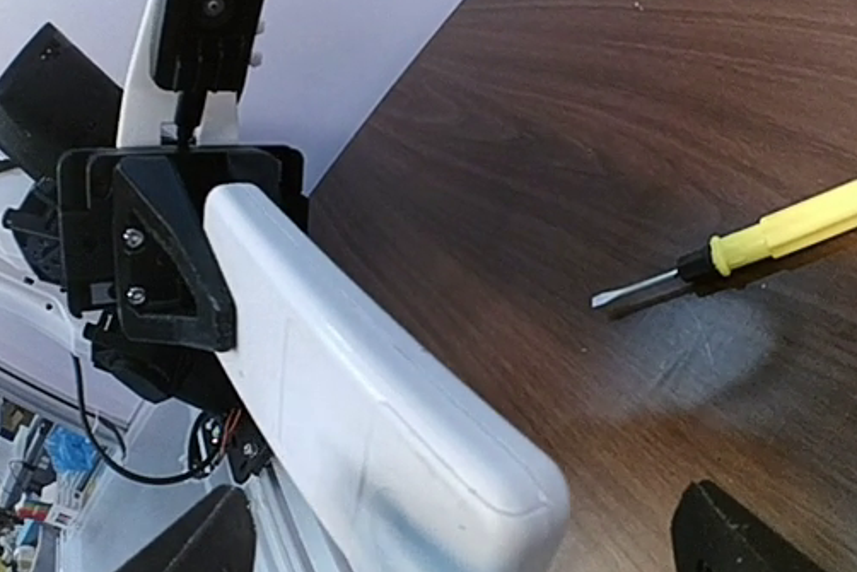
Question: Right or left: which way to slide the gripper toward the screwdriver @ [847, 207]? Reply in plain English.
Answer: Confirmed: right.

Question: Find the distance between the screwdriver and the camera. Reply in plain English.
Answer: 20.7 cm or so.

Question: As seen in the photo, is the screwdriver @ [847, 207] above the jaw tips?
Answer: Yes.

